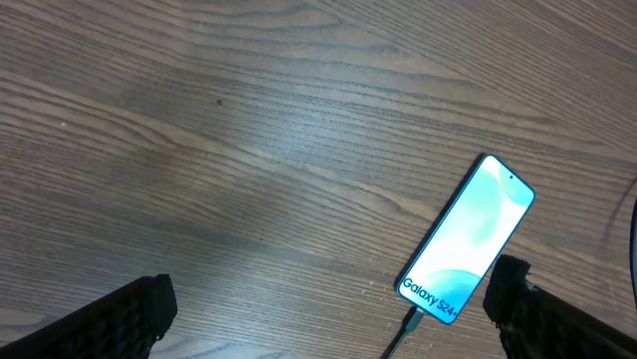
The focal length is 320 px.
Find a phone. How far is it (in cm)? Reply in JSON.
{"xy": [476, 223], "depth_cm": 30.4}
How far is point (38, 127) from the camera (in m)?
0.22
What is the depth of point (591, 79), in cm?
32.7
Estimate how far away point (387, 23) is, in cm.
26.9
